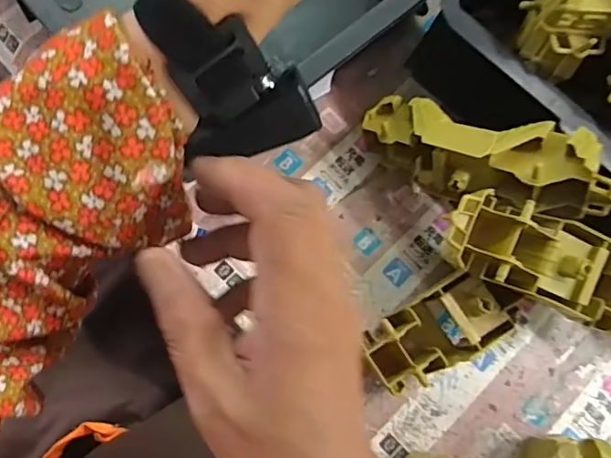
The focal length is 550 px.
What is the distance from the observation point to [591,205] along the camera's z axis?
415 mm

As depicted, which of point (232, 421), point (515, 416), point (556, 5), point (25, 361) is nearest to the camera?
point (232, 421)

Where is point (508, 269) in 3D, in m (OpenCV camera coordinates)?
(0.129, 0.028, 0.391)

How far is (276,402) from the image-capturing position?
0.200 metres

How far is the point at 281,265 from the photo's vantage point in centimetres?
20.0

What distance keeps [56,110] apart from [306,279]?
0.386 feet

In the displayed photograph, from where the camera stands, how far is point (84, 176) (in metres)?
0.208

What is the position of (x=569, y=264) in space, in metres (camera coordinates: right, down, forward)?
(0.171, 0.025, 0.406)

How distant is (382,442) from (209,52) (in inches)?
13.51

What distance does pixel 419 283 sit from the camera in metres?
0.478

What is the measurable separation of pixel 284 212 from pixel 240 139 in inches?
3.20

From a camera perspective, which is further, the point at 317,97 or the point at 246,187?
the point at 317,97

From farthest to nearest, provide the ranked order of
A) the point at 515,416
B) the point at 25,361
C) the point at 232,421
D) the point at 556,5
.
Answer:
1. the point at 515,416
2. the point at 556,5
3. the point at 25,361
4. the point at 232,421

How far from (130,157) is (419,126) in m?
0.273

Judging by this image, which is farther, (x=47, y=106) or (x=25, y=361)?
(x=25, y=361)

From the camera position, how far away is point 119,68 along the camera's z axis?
204 mm

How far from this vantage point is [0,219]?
0.664 feet

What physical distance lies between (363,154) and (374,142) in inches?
1.14

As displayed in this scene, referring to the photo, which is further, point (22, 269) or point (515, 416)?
point (515, 416)

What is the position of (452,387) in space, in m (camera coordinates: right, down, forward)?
(0.113, 0.129, 0.463)

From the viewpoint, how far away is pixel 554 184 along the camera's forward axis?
40.7 cm

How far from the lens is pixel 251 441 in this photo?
0.200m
